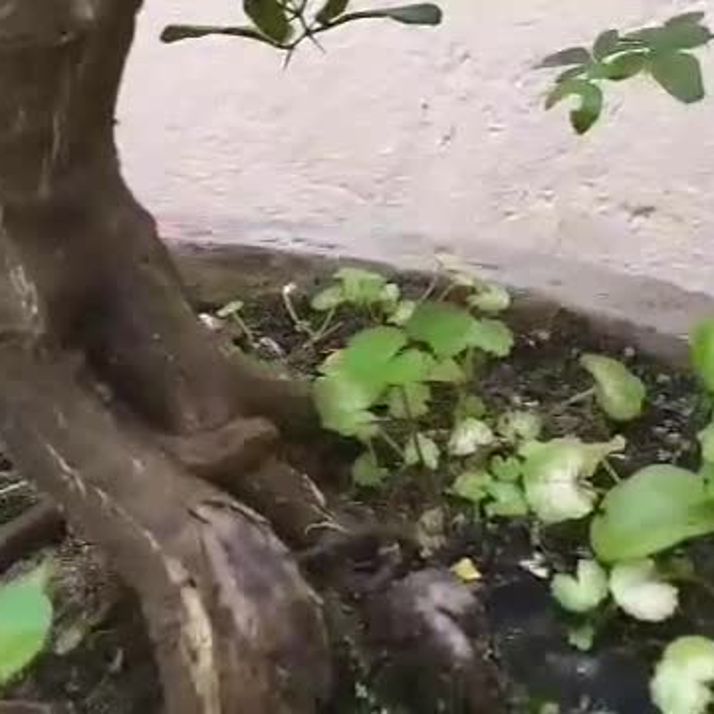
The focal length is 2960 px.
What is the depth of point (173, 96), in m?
1.33
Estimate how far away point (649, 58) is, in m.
0.92
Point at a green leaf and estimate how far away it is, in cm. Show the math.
Location: (653, 514)
Endpoints: (590, 538), (707, 492)
Size in pixels = sqrt((707 - 590)**2 + (538 - 492)**2) = 126 px
True size ~ 4.0 cm
Depth = focal length * true size / size in pixels = 2960 * 4.0 / 126 = 94.0 cm
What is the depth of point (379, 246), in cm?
119.4
